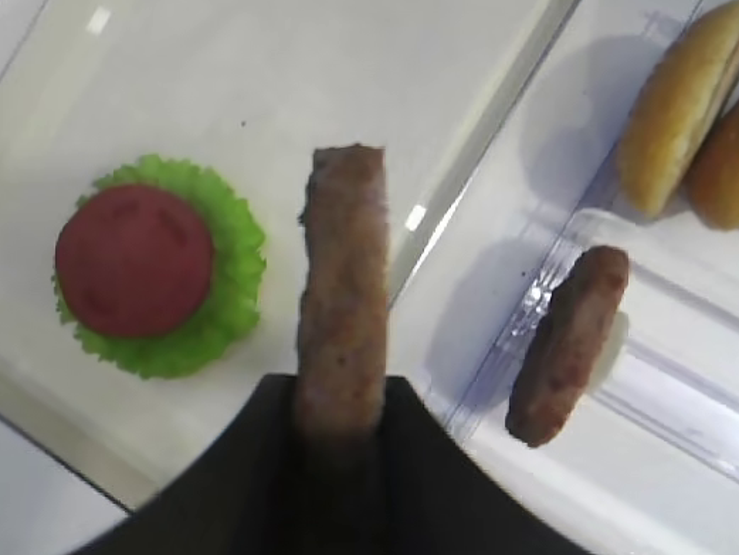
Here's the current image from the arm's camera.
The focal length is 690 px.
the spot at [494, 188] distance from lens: 359 mm.
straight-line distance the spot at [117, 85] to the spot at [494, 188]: 221 mm.
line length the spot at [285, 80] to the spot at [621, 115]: 176 mm.
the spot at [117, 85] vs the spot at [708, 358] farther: The spot at [117, 85].
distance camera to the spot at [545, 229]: 354 mm.
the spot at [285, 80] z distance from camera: 378 mm.
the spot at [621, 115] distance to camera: 352 mm.
